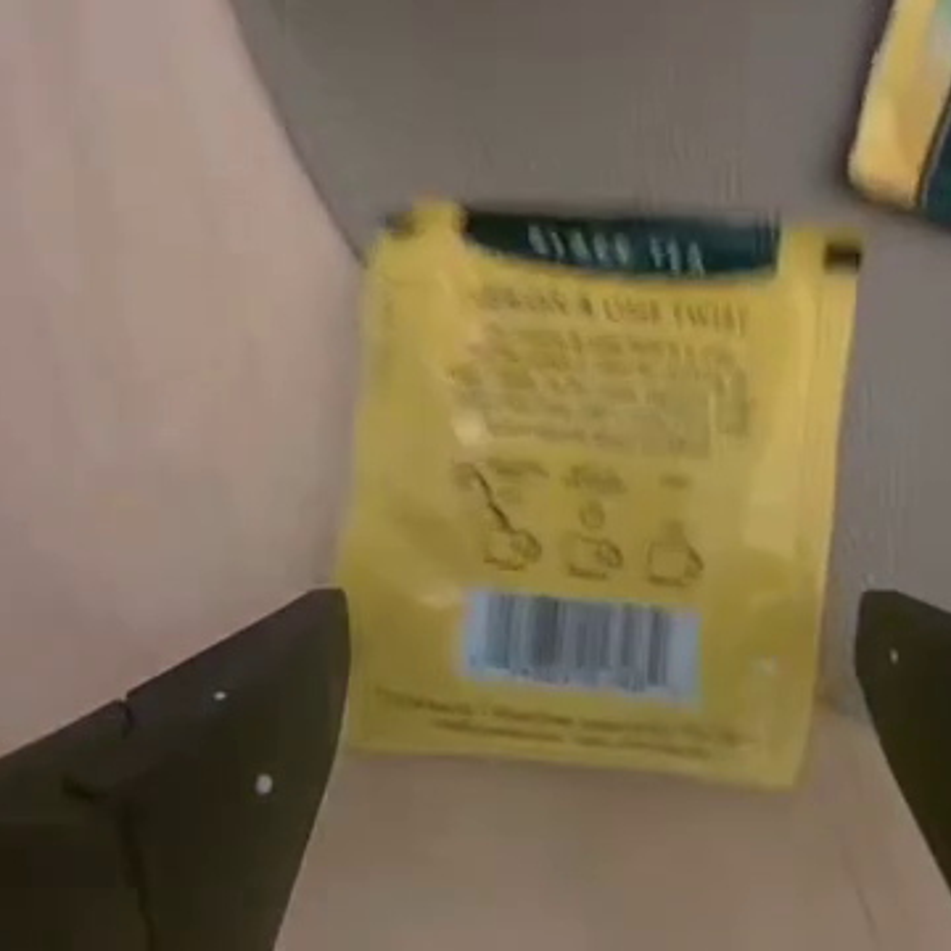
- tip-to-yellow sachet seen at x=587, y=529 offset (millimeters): left 3; up 10; forward 8
